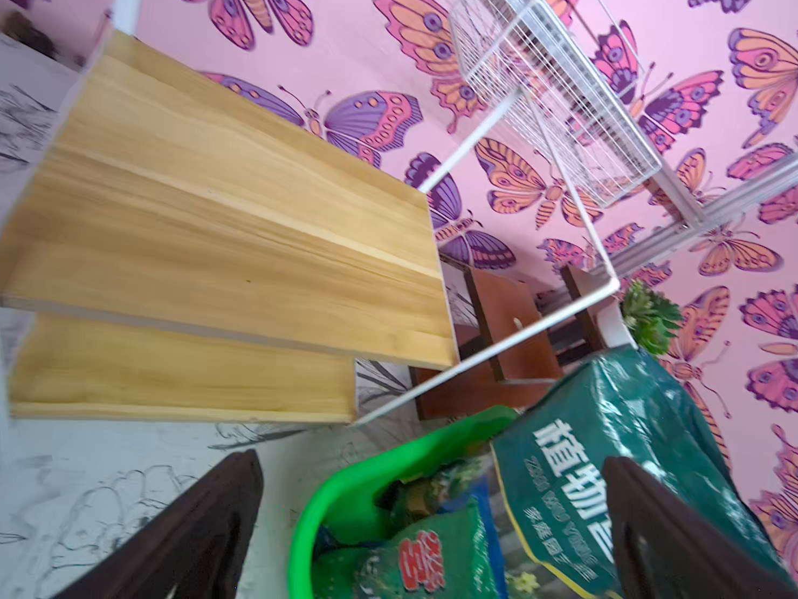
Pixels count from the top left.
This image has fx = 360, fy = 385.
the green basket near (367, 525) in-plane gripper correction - left 70 millimeters, down 329 millimeters
